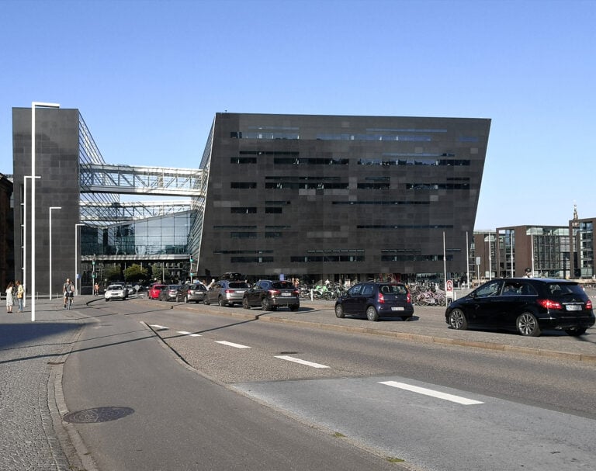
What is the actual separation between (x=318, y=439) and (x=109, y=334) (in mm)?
15449

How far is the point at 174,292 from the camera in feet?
178

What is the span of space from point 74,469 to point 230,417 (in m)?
2.35

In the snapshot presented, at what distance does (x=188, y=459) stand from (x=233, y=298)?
113 ft

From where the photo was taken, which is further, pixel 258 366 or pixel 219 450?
pixel 258 366

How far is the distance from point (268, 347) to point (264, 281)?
20.1m

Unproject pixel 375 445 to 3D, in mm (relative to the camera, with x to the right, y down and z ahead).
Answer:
(803, 2156, 6332)

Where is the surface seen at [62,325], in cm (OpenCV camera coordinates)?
(-995, 380, 2600)

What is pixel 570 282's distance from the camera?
17.1 m

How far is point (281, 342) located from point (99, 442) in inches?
438

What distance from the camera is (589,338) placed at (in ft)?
54.9

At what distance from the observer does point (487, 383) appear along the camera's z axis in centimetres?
1004

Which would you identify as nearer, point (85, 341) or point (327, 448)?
point (327, 448)

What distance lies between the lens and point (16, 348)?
1617cm

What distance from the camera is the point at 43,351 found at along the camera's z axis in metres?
15.5

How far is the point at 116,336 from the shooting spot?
64.8ft

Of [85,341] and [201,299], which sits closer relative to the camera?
[85,341]

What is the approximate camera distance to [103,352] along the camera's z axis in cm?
1517

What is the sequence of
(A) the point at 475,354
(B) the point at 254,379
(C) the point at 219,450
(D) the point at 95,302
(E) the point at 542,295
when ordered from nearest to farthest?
1. (C) the point at 219,450
2. (B) the point at 254,379
3. (A) the point at 475,354
4. (E) the point at 542,295
5. (D) the point at 95,302

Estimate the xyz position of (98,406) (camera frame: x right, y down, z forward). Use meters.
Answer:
(-2.75, 2.36, 8.45)

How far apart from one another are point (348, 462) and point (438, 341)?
37.6 ft

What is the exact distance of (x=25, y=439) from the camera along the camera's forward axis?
6.54 m

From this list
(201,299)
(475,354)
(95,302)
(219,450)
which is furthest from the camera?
(95,302)
